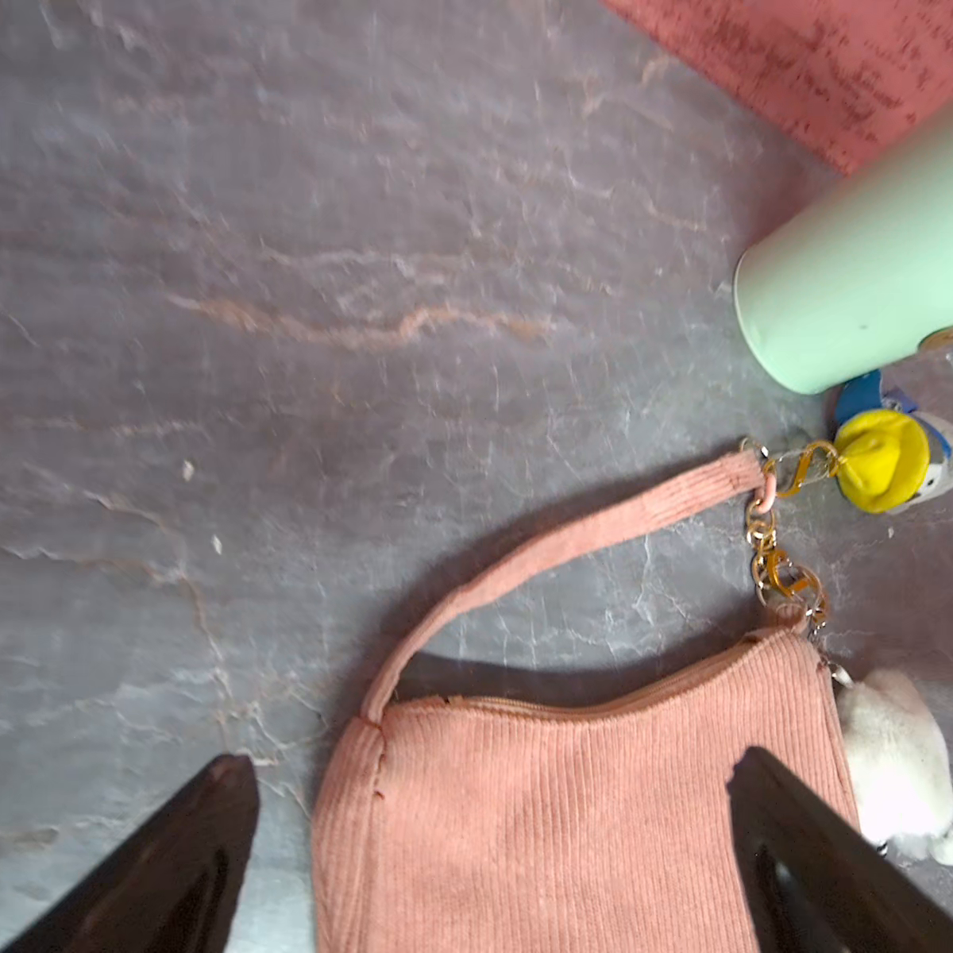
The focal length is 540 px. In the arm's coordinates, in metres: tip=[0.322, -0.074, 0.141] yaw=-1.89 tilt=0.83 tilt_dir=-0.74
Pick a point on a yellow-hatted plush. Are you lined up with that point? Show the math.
Yellow-hatted plush: pixel (885, 461)
Going straight down, the gripper lands at: (365, 703)
Gap right in the picture ~ 0.300 m
Gap up in the picture ~ 0.115 m
Picture right, in the arm's axes = (cos(yaw), sin(yaw)) = (cos(-1.89), sin(-1.89)) = (-0.314, -0.949)
Picture up, in the arm's axes = (-sin(yaw), cos(yaw)) = (0.949, -0.314)
Move = gap right * picture right + gap up * picture up = 0.300 * (-0.314, -0.949) + 0.115 * (0.949, -0.314) = (0.015, -0.321) m
Target = tip + move = (0.322, -0.074) + (0.015, -0.321) = (0.337, -0.395) m
Length of the move = sqrt(0.015**2 + (-0.321)**2) = 0.321 m
Lined up (within 0.02 m)? 0.321 >= 0.02, so no
